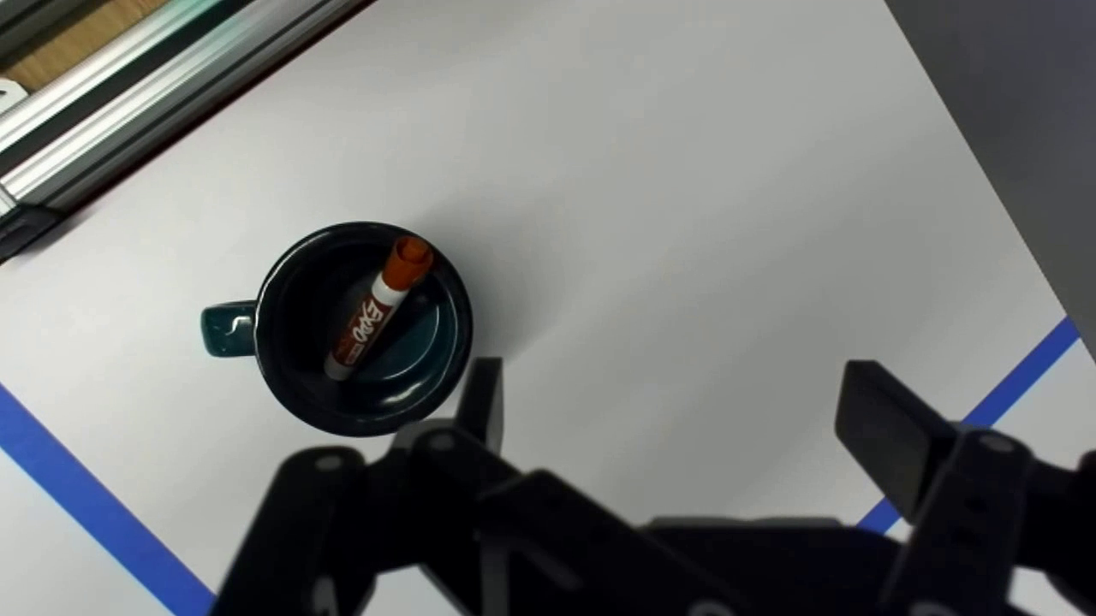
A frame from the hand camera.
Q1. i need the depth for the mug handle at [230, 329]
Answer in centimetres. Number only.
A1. 30.4

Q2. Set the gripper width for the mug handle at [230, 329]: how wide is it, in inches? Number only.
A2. 1.0

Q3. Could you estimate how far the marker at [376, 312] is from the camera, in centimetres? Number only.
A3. 31.7

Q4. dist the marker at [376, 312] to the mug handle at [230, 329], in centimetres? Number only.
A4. 6.9

